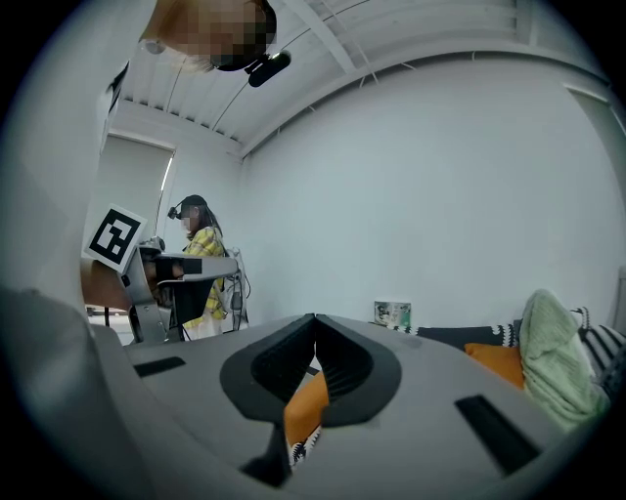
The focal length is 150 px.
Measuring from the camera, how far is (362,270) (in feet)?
3.034

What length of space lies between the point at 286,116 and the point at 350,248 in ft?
5.700

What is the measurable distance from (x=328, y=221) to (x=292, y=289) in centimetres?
67.5

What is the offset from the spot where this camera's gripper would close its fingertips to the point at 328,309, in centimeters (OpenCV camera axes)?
(11.1, 42.4, 94.1)

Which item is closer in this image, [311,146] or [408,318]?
[408,318]

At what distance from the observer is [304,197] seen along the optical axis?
129.4cm

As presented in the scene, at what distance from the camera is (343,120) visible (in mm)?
1110

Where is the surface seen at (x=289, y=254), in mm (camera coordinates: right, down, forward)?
(-233, 82, 1344)

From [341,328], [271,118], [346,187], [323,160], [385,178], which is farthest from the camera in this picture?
[271,118]

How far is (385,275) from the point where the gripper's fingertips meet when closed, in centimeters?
85.6

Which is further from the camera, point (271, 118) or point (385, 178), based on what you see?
point (271, 118)

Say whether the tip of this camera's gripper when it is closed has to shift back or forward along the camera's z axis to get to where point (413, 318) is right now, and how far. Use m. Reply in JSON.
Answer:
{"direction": "forward", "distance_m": 0.589}

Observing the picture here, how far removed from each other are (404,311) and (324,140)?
152.6 centimetres

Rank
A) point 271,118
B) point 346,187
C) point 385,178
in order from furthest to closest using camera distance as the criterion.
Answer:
point 271,118, point 346,187, point 385,178

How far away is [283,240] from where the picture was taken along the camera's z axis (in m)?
1.413

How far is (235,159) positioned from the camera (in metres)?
2.041

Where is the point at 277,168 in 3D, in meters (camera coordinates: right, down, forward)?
(-0.444, -0.928, 1.623)

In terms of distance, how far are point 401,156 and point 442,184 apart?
325mm

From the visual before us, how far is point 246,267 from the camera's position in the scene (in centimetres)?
180.3

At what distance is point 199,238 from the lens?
27.50 inches

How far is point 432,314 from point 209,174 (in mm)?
2792

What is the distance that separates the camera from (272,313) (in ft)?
4.703

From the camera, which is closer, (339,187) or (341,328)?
(341,328)

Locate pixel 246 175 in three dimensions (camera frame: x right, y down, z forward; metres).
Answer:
(-1.068, -1.118, 2.090)

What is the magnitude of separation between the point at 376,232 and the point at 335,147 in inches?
33.06

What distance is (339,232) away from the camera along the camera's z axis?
1.051 metres

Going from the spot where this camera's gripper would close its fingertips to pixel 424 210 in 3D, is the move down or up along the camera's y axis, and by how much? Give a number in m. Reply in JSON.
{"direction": "up", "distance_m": 0.256}
